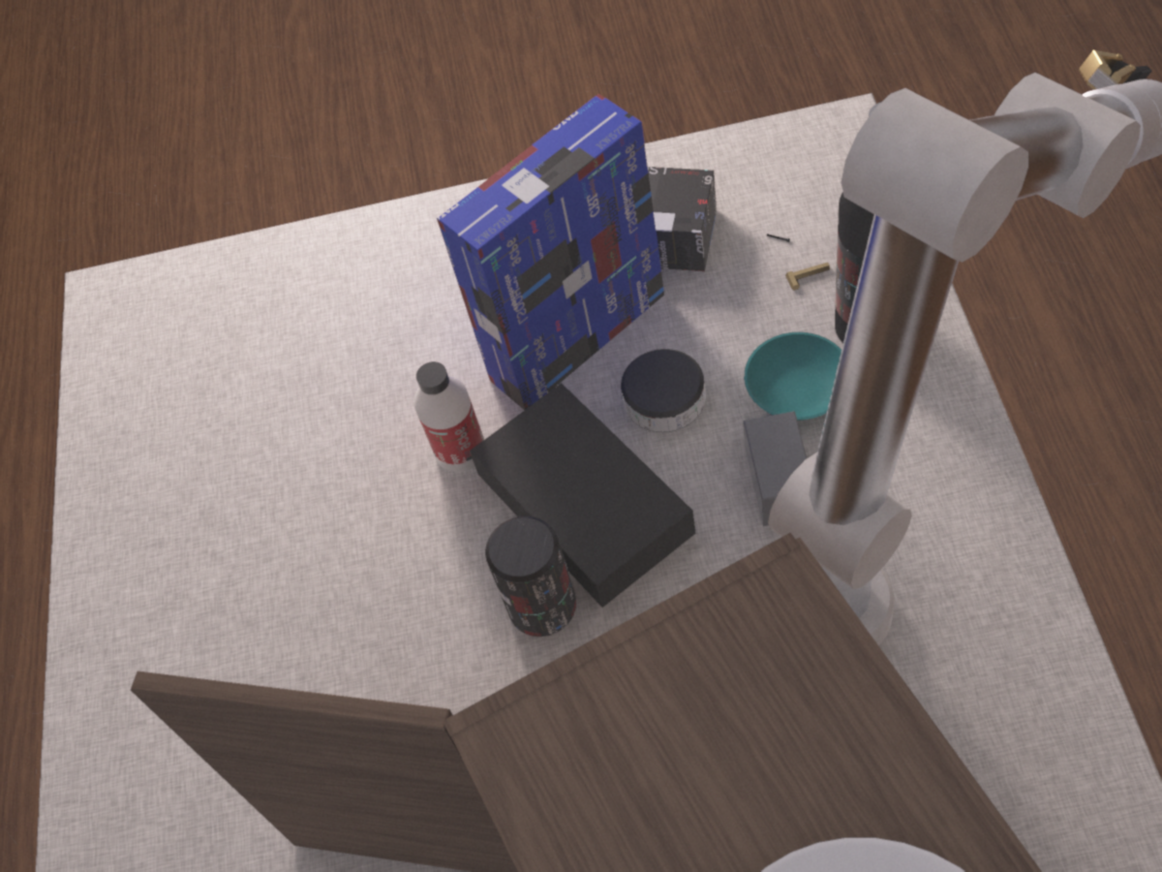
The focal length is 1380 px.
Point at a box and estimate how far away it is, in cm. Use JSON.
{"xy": [585, 492], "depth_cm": 132.1}
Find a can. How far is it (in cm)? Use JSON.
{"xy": [663, 390], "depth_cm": 138.8}
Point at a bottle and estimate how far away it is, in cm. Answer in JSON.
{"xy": [446, 417], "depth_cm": 133.0}
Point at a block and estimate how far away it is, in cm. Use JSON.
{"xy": [772, 455], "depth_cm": 130.9}
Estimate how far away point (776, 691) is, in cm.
85.7
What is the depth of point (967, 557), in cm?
128.3
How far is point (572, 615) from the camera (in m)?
1.298
